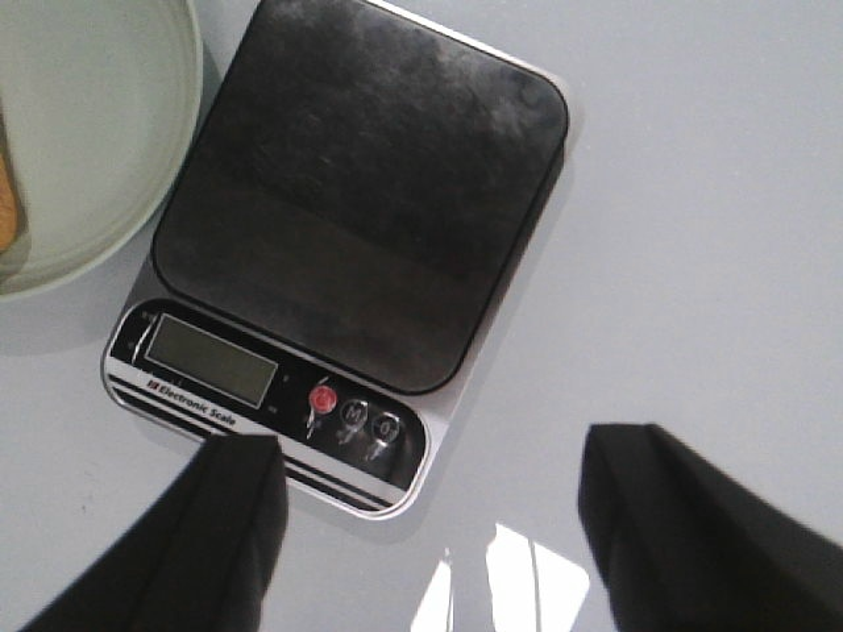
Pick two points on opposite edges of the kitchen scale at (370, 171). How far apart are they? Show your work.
Actual size ≈ 13.9 cm
Edge pixels: (179, 177), (493, 311)
Apparent size = √((493 - 179)² + (311 - 177)²) = 341 px
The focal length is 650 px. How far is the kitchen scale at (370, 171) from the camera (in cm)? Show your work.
Distance from the camera = focal length · actual size / apparent size = 650 · 13.9 / 341 = 26.5 cm
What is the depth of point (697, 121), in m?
0.301
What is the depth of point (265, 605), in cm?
29.8
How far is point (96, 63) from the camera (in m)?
0.302
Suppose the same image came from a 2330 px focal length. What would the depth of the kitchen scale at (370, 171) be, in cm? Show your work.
Distance from the camera = focal length · actual size / apparent size = 2330 · 13.9 / 341 = 95.0 cm
